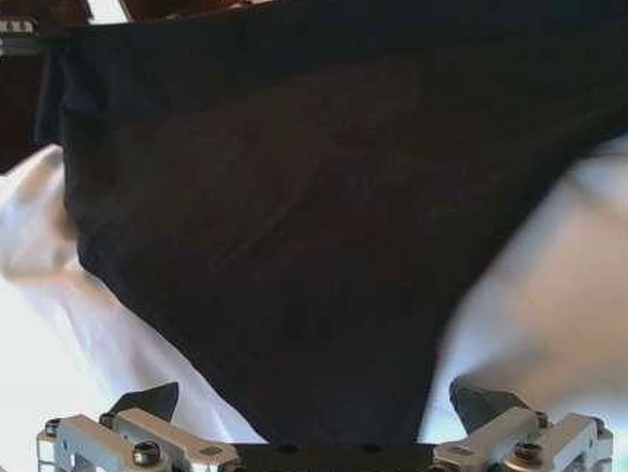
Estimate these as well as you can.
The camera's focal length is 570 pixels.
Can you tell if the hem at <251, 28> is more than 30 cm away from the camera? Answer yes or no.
Yes
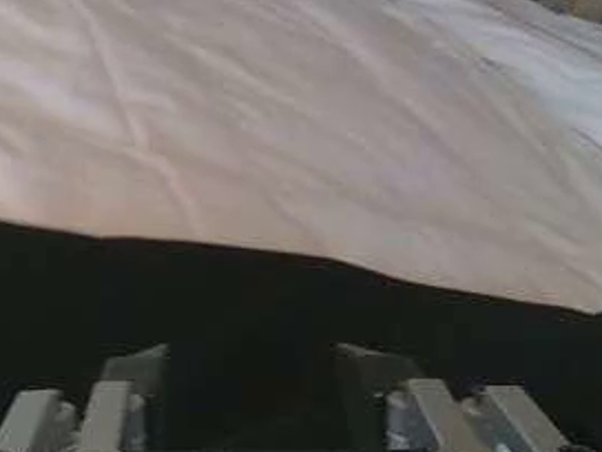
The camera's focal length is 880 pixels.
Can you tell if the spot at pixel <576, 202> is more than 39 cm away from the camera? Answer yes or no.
Yes
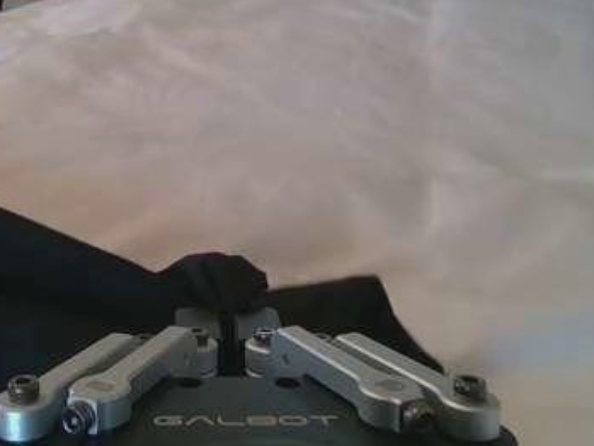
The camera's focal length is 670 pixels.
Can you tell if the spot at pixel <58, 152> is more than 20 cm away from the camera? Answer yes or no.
Yes
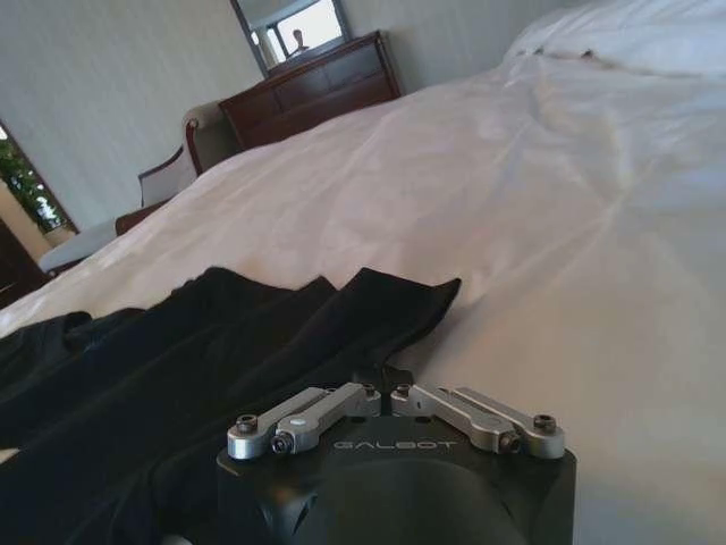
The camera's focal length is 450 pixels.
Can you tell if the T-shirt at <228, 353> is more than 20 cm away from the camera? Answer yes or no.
Yes
